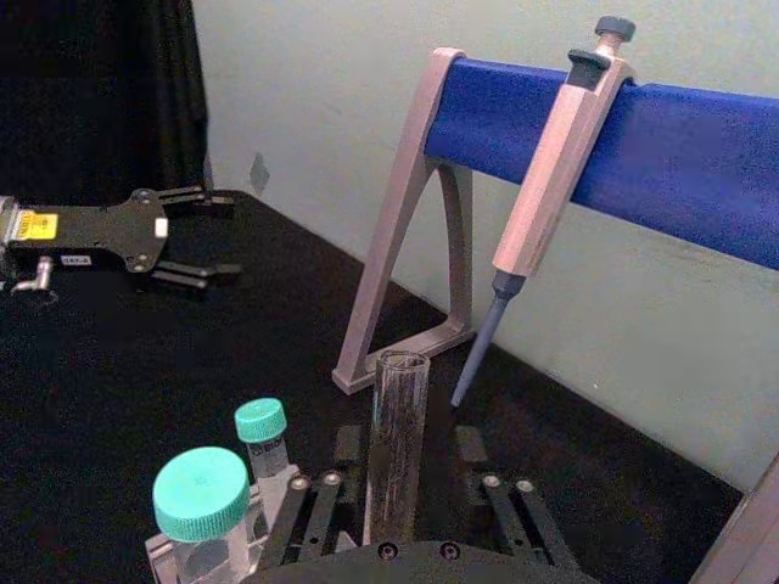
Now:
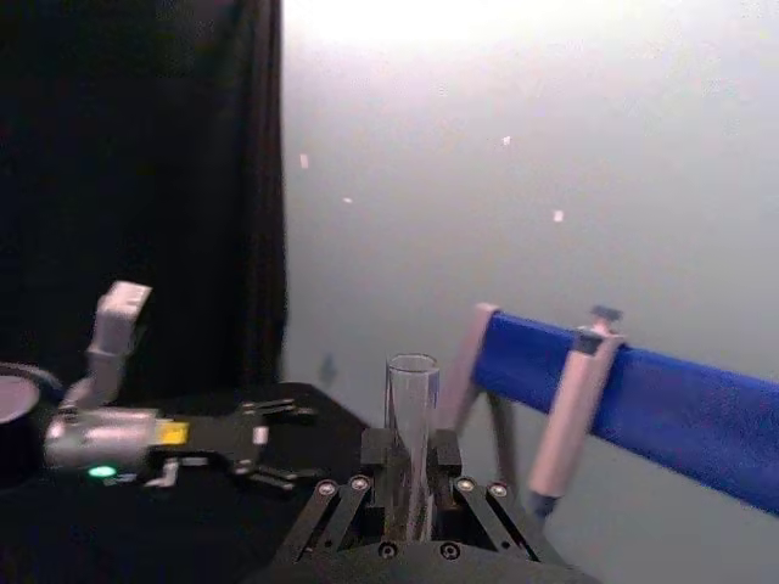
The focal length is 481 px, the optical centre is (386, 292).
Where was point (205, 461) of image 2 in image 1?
[87, 260]
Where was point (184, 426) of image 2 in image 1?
[54, 217]
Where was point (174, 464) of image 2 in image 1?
[48, 263]
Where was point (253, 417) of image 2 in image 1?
[151, 208]
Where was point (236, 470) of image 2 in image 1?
[131, 268]
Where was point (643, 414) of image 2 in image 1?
[644, 170]
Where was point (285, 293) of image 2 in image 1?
[200, 83]
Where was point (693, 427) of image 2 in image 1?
[710, 180]
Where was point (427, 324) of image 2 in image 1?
[370, 104]
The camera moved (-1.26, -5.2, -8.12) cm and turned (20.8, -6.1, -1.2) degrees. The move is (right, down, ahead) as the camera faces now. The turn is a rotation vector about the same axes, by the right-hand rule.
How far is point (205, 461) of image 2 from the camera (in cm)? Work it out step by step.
Same point in image 1: (87, 260)
Lens distortion: small
Corrected for the turn = (87, 260) rotated by (-20.8, 6.1, 1.2) degrees = (143, 430)
Shift in x = 143 - 205 = -62 px
Pixels from centre = 143 - 386 = -243 px
Depth = (focal length · move right - pixels from centre · move ahead) / shift = (481 · (-1.26) - (-243) · (-8.12)) / (-62) = (-606.06 - 1973.16) / (-62) = -2579.22 / (-62) = 41.6 cm
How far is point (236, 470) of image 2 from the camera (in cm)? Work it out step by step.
Same point in image 1: (131, 268)
Lens distortion: small
Corrected for the turn = (131, 268) rotated by (-20.8, 6.1, 1.2) degrees = (182, 440)
Shift in x = 182 - 236 = -54 px
Pixels from centre = 182 - 386 = -204 px
Depth = (focal length · move right - pixels from centre · move ahead) / shift = (481 · (-1.26) - (-204) · (-8.12)) / (-54) = (-606.06 - 1656.48) / (-54) = -2262.54 / (-54) = 41.9 cm
